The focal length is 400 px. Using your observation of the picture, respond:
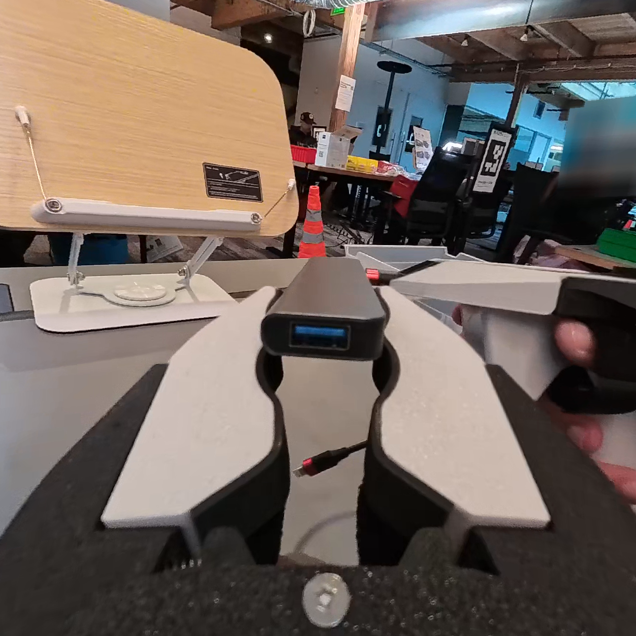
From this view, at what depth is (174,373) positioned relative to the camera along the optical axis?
9.1 cm

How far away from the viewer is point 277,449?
2.87 inches

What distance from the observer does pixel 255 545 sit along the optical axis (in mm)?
222

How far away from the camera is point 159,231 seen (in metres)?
0.415

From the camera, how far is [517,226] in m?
2.041

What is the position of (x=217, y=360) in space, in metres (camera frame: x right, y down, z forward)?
(-0.024, 0.010, 0.095)

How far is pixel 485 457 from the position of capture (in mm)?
70

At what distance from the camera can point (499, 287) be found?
5.87 inches

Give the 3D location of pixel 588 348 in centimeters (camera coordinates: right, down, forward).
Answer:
(10.1, 1.2, 14.3)

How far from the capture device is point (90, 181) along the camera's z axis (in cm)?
38.4

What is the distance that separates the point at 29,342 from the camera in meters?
0.394

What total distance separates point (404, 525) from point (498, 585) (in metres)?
0.024

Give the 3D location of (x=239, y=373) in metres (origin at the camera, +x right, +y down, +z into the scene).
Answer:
(-0.017, 0.013, 0.091)

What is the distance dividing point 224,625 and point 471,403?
0.058m
